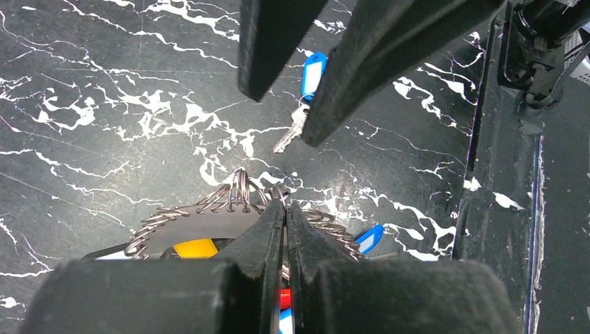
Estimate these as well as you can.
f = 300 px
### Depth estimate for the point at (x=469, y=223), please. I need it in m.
about 0.260 metres

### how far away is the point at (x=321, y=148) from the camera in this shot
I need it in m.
about 0.257 metres

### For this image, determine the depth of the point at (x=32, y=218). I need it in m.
about 0.205 metres

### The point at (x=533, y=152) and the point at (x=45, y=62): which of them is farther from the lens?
the point at (x=533, y=152)

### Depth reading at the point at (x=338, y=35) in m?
about 0.302 metres

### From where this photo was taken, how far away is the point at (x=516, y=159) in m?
about 0.290 metres

